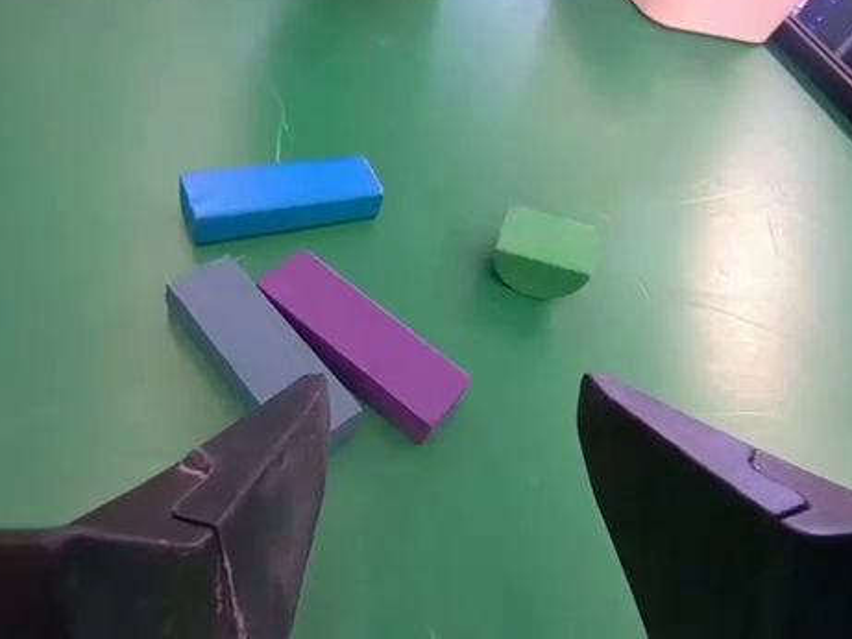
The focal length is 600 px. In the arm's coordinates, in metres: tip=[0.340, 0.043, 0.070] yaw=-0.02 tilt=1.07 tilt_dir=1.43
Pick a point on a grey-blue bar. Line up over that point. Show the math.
Grey-blue bar: at (246, 337)
Going straight down, the gripper lands at: (386, 553)
Offset right in the image: about -0.049 m
Offset up in the image: about 0.057 m
Image right, in the arm's axes = (cos(yaw), sin(yaw)) = (cos(-0.02), sin(-0.02)) = (1.000, -0.020)
Image up, in the arm's axes = (-sin(yaw), cos(yaw)) = (0.020, 1.000)
Move = offset right * image right + offset up * image up = -0.049 * (1.000, -0.020) + 0.057 * (0.020, 1.000) = (-0.048, 0.058) m
Target = tip + move = (0.340, 0.043) + (-0.048, 0.058) = (0.292, 0.101) m
Distance to move = sqrt((-0.048)^2 + 0.058^2) = 0.075 m
Already lined up (within 0.02 m)? 0.075 >= 0.02, so no
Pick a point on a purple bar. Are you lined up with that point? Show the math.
Purple bar: at (361, 344)
Going straight down, the gripper lands at: (386, 553)
Offset right in the image: about -0.013 m
Offset up in the image: about 0.060 m
Image right, in the arm's axes = (cos(yaw), sin(yaw)) = (cos(-0.02), sin(-0.02)) = (1.000, -0.020)
Image up, in the arm's axes = (-sin(yaw), cos(yaw)) = (0.020, 1.000)
Move = offset right * image right + offset up * image up = -0.013 * (1.000, -0.020) + 0.060 * (0.020, 1.000) = (-0.012, 0.060) m
Target = tip + move = (0.340, 0.043) + (-0.012, 0.060) = (0.328, 0.103) m
Distance to move = sqrt((-0.012)^2 + 0.060^2) = 0.061 m
Lined up (within 0.02 m)? 0.061 >= 0.02, so no
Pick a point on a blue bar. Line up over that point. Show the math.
Blue bar: at (281, 192)
Going straight down, the gripper lands at: (386, 553)
Offset right in the image: about -0.049 m
Offset up in the image: about 0.125 m
Image right, in the arm's axes = (cos(yaw), sin(yaw)) = (cos(-0.02), sin(-0.02)) = (1.000, -0.020)
Image up, in the arm's axes = (-sin(yaw), cos(yaw)) = (0.020, 1.000)
Move = offset right * image right + offset up * image up = -0.049 * (1.000, -0.020) + 0.125 * (0.020, 1.000) = (-0.046, 0.126) m
Target = tip + move = (0.340, 0.043) + (-0.046, 0.126) = (0.294, 0.169) m
Distance to move = sqrt((-0.046)^2 + 0.126^2) = 0.134 m
Already lined up (within 0.02 m)? 0.134 >= 0.02, so no
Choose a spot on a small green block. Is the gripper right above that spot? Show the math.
Small green block: at (542, 252)
Going straight down, the gripper lands at: (386, 553)
Offset right in the image: about 0.055 m
Offset up in the image: about 0.112 m
Image right, in the arm's axes = (cos(yaw), sin(yaw)) = (cos(-0.02), sin(-0.02)) = (1.000, -0.020)
Image up, in the arm's axes = (-sin(yaw), cos(yaw)) = (0.020, 1.000)
Move = offset right * image right + offset up * image up = 0.055 * (1.000, -0.020) + 0.112 * (0.020, 1.000) = (0.057, 0.111) m
Target = tip + move = (0.340, 0.043) + (0.057, 0.111) = (0.397, 0.154) m
Distance to move = sqrt(0.057^2 + 0.111^2) = 0.125 m
Lined up (within 0.02 m)? 0.125 >= 0.02, so no
